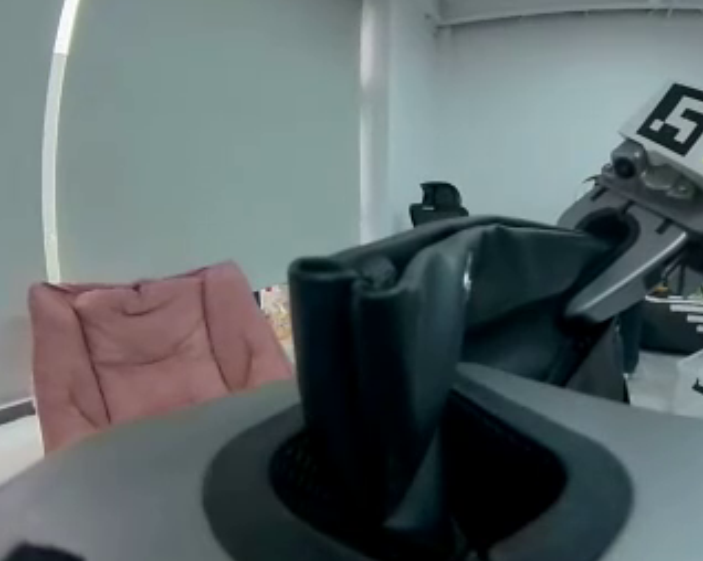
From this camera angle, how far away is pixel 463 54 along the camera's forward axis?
7.674 ft

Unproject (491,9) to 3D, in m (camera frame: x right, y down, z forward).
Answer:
(1.139, -2.233, 2.020)

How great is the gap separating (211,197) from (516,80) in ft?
8.14

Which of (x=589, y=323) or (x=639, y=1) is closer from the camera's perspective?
(x=589, y=323)

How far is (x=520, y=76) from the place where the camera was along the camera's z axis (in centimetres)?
215.4

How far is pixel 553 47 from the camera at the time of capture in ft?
6.36

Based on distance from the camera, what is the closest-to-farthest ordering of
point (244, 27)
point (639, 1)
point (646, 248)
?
point (646, 248)
point (244, 27)
point (639, 1)

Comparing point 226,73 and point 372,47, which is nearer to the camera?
point 226,73

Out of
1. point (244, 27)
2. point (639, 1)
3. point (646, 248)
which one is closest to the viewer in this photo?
point (646, 248)

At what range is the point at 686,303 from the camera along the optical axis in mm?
1533

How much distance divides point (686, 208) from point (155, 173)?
1.32m

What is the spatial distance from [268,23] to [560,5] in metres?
2.33

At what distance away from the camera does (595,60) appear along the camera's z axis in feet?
5.91

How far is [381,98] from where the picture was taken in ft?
6.30

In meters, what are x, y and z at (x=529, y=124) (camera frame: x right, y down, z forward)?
(1.432, -1.221, 2.234)

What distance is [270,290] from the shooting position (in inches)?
64.79

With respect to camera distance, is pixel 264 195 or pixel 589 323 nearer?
pixel 589 323

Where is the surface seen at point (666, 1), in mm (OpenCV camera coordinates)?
(2329, -1966, 1226)

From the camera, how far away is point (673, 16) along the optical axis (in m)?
1.33

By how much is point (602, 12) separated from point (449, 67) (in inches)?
55.95

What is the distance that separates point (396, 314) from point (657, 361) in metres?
2.44

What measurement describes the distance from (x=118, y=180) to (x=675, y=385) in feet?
7.96

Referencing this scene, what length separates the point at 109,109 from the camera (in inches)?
33.88
